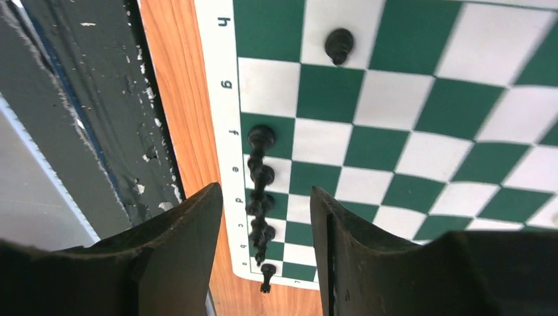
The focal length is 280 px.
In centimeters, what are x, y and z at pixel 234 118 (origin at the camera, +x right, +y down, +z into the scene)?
(-2.8, -2.5, 19.2)

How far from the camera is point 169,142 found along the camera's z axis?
223 millimetres

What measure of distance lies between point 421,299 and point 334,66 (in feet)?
0.45

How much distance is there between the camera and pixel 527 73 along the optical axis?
14.6cm

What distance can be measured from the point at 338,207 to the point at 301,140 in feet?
0.31

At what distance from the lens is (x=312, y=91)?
0.558 feet

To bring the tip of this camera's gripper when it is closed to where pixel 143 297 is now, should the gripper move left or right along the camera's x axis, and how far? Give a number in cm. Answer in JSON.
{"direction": "left", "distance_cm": 2.4}

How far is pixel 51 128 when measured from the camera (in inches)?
8.70

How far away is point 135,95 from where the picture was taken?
0.19m

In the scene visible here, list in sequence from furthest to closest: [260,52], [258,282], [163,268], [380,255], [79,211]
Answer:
[258,282], [79,211], [260,52], [163,268], [380,255]

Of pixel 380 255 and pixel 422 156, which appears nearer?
pixel 380 255

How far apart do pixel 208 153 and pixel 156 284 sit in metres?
0.15

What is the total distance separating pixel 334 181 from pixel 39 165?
26.6 cm

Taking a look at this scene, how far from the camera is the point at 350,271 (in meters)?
0.07

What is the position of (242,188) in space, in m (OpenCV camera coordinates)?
(-0.028, 0.027, 0.238)

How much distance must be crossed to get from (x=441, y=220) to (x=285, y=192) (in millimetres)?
129

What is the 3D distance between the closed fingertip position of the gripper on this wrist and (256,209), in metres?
0.05

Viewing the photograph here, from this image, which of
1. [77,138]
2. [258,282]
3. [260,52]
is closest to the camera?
[260,52]

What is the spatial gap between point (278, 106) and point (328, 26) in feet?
0.19

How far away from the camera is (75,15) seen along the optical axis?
0.528 ft

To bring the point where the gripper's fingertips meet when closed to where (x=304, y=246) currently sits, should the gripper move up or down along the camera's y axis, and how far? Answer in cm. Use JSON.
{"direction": "down", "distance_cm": 7.2}

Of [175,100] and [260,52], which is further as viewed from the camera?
[175,100]

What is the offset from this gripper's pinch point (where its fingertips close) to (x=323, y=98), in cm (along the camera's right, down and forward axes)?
(3.5, -5.3, 2.3)

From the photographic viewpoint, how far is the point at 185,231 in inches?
3.61

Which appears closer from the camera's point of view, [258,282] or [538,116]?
[538,116]

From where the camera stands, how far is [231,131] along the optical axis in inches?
7.89

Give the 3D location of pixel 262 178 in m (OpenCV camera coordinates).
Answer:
(-0.010, 0.016, 0.211)
